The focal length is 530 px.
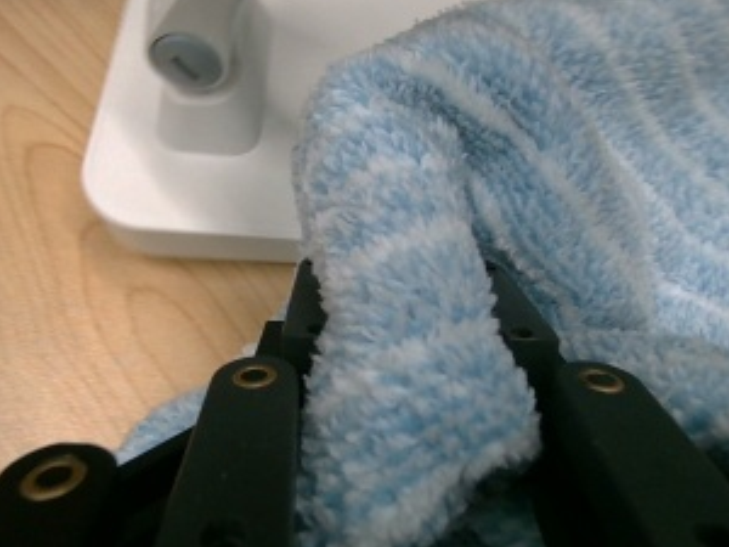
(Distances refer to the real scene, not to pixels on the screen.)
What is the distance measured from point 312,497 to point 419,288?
0.032 metres

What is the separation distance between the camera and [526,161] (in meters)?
0.103

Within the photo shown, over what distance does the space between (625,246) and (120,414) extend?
114 millimetres

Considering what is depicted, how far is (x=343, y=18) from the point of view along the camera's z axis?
0.160 m

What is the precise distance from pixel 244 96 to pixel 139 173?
33 mm

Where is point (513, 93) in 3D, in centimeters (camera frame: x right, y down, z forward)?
(2.7, -3.3, 9.8)

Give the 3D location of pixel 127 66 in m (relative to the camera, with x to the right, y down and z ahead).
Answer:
(-0.066, -0.058, 0.147)

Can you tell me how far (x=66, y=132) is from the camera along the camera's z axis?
13.8 centimetres

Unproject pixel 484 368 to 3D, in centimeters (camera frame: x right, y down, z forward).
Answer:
(1.6, 1.3, 7.3)

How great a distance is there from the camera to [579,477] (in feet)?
0.205

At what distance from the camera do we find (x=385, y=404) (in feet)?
0.226

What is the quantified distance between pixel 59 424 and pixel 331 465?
2.93 inches

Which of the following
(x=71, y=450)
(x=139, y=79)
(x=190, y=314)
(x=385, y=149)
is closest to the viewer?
(x=71, y=450)

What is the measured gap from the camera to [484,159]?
10.0cm

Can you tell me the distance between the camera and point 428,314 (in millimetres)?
76

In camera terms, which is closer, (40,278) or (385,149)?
(385,149)

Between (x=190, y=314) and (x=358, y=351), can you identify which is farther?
(x=190, y=314)

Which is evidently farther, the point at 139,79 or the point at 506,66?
the point at 139,79

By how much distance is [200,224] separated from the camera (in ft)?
0.422

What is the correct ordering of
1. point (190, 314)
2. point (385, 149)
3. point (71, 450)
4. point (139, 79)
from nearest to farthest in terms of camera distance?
point (71, 450)
point (385, 149)
point (190, 314)
point (139, 79)

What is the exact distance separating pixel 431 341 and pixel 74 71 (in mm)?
134

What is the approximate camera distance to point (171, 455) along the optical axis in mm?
69

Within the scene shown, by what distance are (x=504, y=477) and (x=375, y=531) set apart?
0.019 meters
